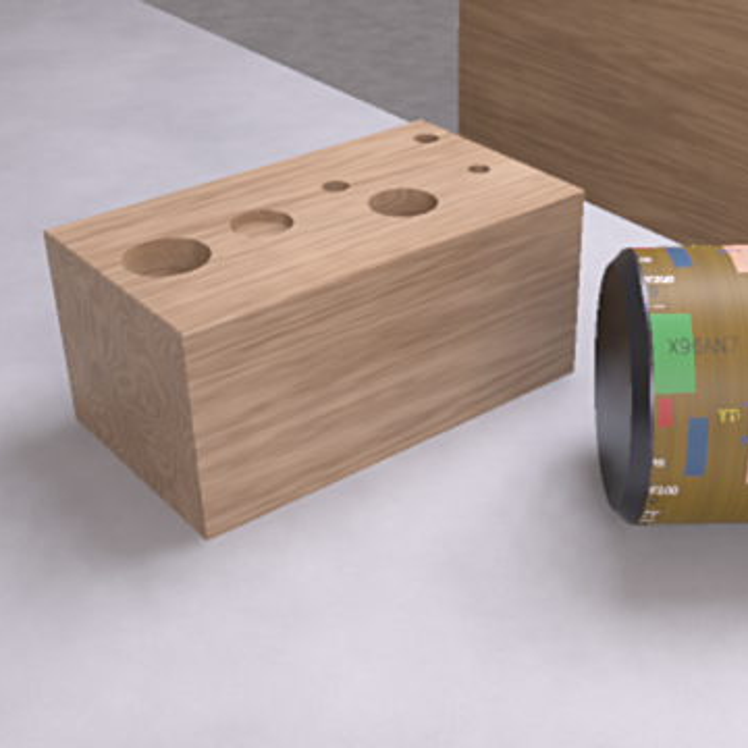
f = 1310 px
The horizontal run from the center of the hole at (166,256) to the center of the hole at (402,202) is 2.9 inches.
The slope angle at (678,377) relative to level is 54°.
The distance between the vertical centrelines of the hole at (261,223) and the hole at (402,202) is 1.7 inches.
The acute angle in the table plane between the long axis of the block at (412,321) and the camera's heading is 54°.
